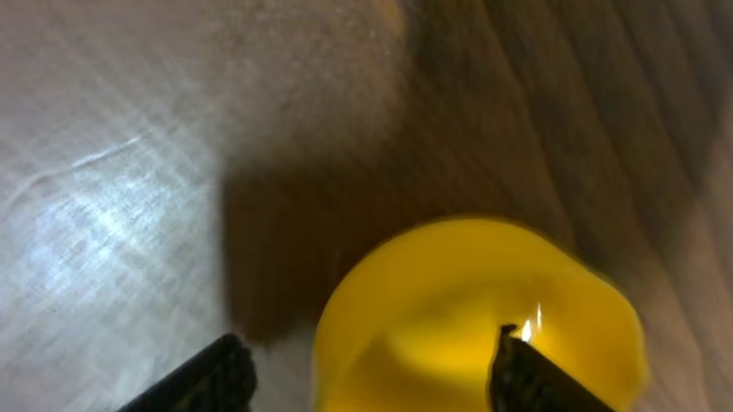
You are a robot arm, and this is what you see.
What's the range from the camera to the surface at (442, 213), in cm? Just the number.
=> 10.1
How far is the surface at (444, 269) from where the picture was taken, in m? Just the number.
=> 0.089
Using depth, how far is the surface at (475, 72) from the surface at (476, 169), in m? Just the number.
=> 0.021
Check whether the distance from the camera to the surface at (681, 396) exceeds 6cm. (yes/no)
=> Yes.
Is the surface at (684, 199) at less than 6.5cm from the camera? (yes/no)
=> No.
